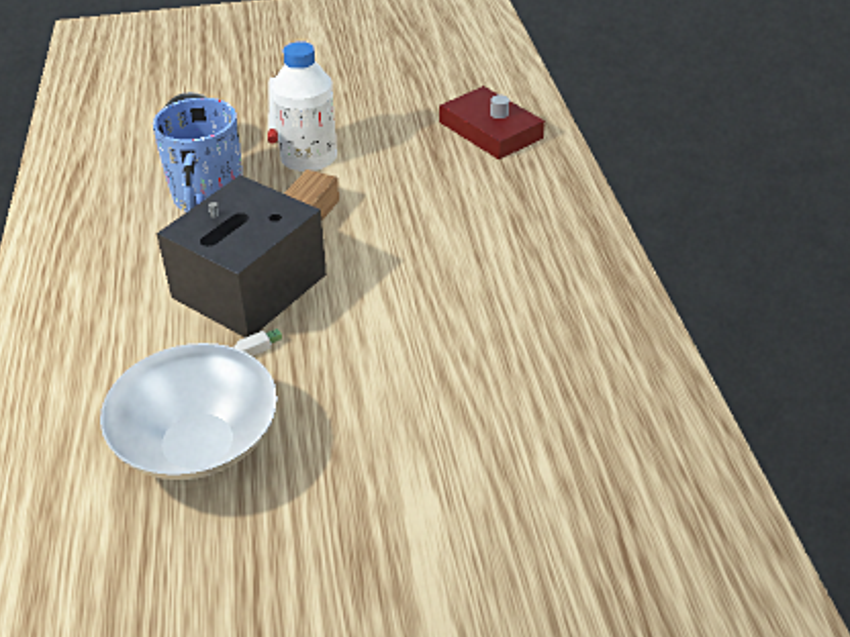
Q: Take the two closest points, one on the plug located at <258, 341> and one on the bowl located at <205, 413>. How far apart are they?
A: 38 mm
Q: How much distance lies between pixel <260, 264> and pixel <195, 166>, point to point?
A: 175 mm
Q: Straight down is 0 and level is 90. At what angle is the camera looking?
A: 47 degrees
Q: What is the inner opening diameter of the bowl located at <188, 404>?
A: 126 mm
